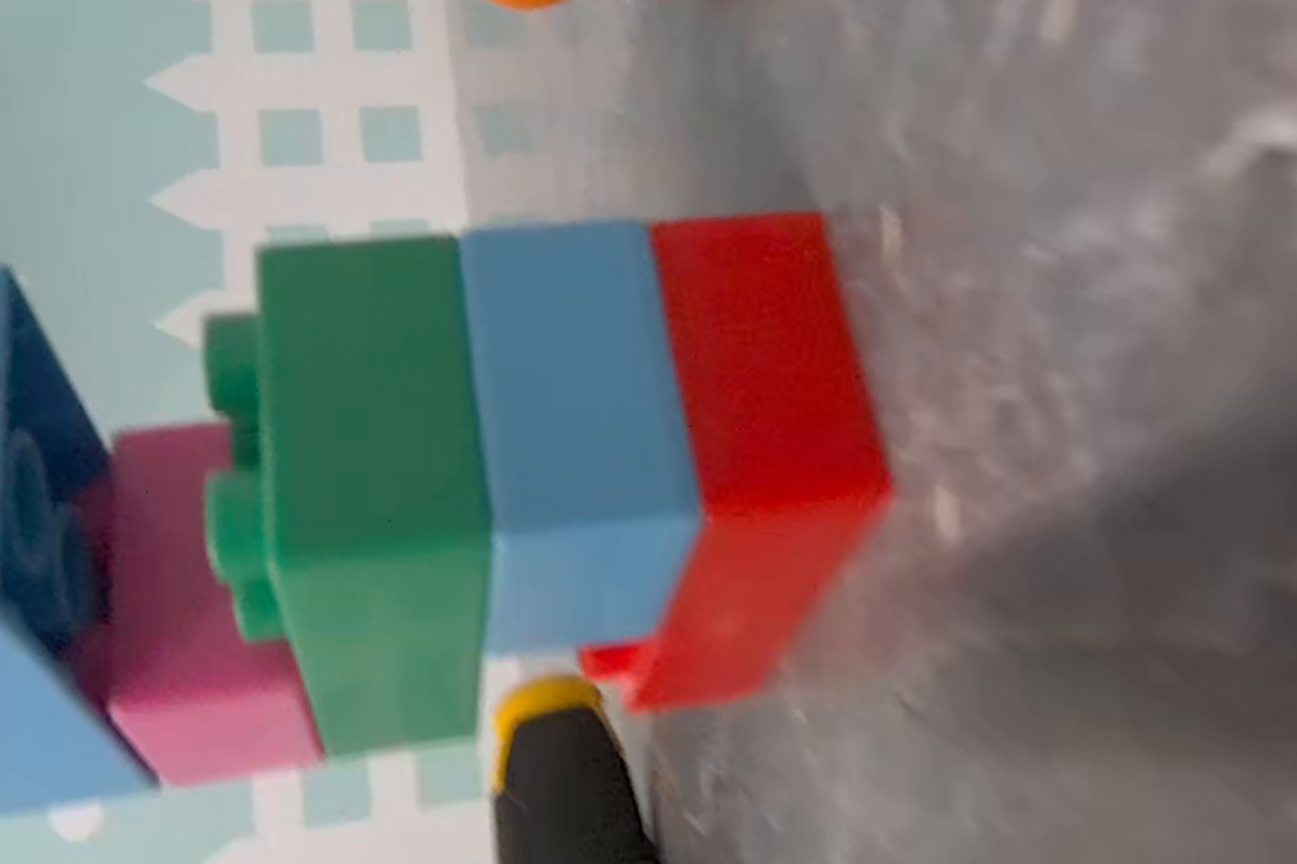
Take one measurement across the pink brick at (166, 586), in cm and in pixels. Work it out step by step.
Real size ≈ 3.8 cm
Edges: (122, 435), (222, 779)
Size in the image = √((222 − 122)² + (779 − 435)²) = 358 px
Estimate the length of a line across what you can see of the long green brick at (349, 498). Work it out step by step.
Real size ≈ 2.6 cm
Edges: (208, 508), (487, 489)
Size in the image = √((487 − 208)² + (508 − 489)²) = 280 px
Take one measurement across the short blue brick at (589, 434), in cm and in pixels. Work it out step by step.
Real size ≈ 1.9 cm
Edges: (483, 442), (687, 428)
Size in the image = √((687 − 483)² + (442 − 428)²) = 204 px
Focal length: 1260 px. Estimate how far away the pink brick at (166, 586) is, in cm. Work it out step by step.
Distance from the camera = focal length × real size ÷ size in the image = 1260 × 3.8 ÷ 358 = 13.4 cm
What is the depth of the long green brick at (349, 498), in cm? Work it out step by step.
Distance from the camera = focal length × real size ÷ size in the image = 1260 × 2.6 ÷ 280 = 11.7 cm
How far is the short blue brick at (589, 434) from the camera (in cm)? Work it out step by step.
Distance from the camera = focal length × real size ÷ size in the image = 1260 × 1.9 ÷ 204 = 11.7 cm
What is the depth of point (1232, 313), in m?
0.071
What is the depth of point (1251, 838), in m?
0.073
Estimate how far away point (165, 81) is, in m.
0.636
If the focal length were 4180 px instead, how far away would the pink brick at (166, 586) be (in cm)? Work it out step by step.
Distance from the camera = focal length × real size ÷ size in the image = 4180 × 3.8 ÷ 358 = 44.4 cm
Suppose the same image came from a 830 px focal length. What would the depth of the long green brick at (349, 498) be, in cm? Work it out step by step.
Distance from the camera = focal length × real size ÷ size in the image = 830 × 2.6 ÷ 280 = 7.7 cm
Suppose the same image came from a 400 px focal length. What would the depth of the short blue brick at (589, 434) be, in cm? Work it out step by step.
Distance from the camera = focal length × real size ÷ size in the image = 400 × 1.9 ÷ 204 = 3.7 cm
